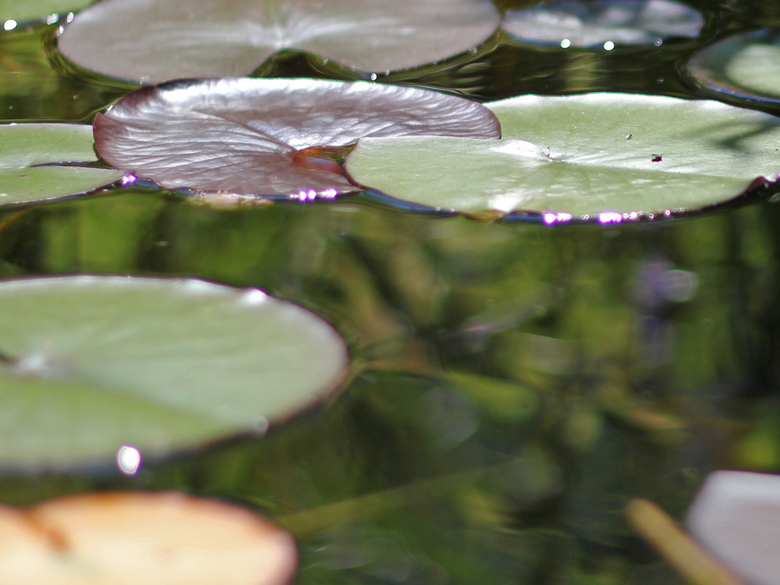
Camera-to-purple tinted lily pad at (x=271, y=24) range in centimeters? Digits only. Answer: 65.0
